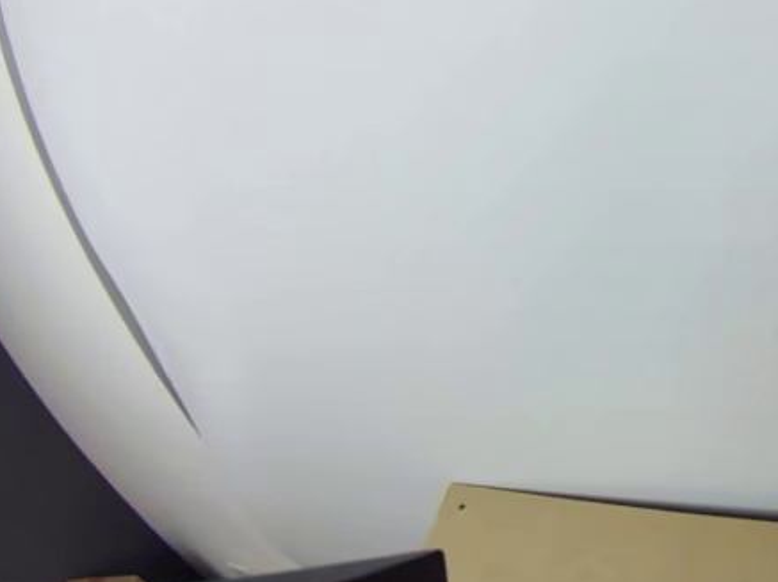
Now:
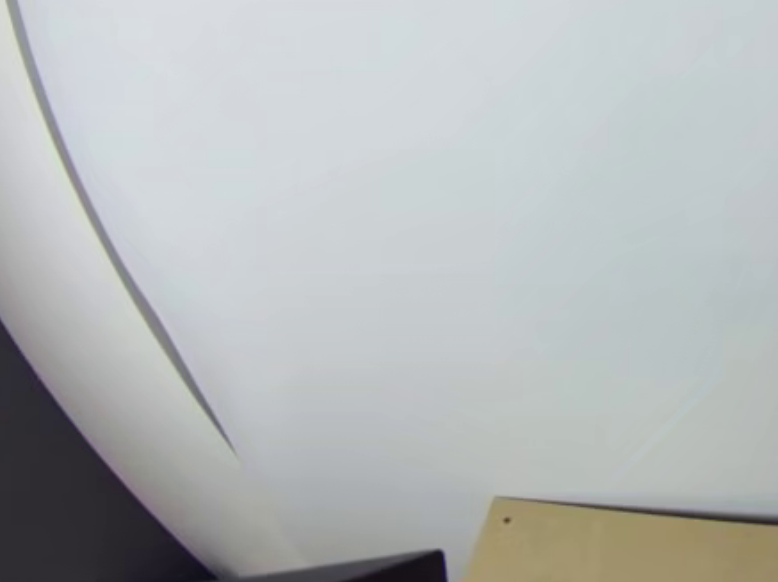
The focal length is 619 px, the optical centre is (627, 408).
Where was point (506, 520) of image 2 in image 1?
[461, 507]
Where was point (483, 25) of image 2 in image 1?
[435, 11]
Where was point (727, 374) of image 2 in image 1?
[680, 364]
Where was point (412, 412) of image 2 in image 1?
[370, 397]
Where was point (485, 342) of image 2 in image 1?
[439, 328]
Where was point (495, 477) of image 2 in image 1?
[453, 464]
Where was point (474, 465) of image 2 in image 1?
[432, 451]
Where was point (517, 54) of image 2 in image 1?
[468, 39]
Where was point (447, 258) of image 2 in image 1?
[401, 244]
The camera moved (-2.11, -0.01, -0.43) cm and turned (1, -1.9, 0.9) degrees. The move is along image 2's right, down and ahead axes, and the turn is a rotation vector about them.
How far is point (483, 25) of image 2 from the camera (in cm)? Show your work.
Same point in image 1: (435, 11)
Lens distortion: too large to triangulate
Depth ≈ 30.0 cm
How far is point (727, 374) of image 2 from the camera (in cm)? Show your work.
Same point in image 1: (680, 364)
Lens distortion: small
Without the rotation = (680, 364) rotated by (-1, 1.9, -0.9) degrees = (700, 374)
Parallax in x = 700 - 727 = -27 px
Pixels from centre = 700 - 627 = 73 px
Depth = (focal length × move right - pixels from centre × move ahead) / parallax = (619 × (-2.11) - 73 × (-0.43)) / (-27) = (-1306.09 - (-31.39)) / (-27) = -1274.7 / (-27) = 47.2 cm
